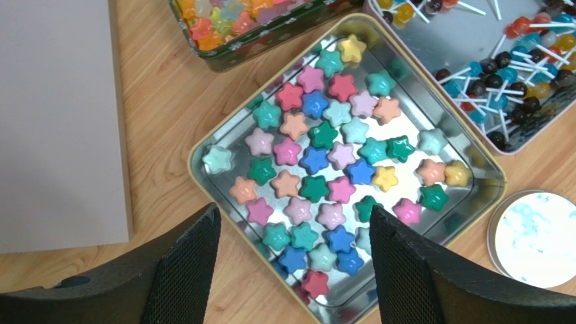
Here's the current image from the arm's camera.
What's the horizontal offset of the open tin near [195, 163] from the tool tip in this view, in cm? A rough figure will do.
Roughly 8 centimeters left for the open tin near [195, 163].
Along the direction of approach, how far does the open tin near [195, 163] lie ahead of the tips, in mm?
106 millimeters or so.
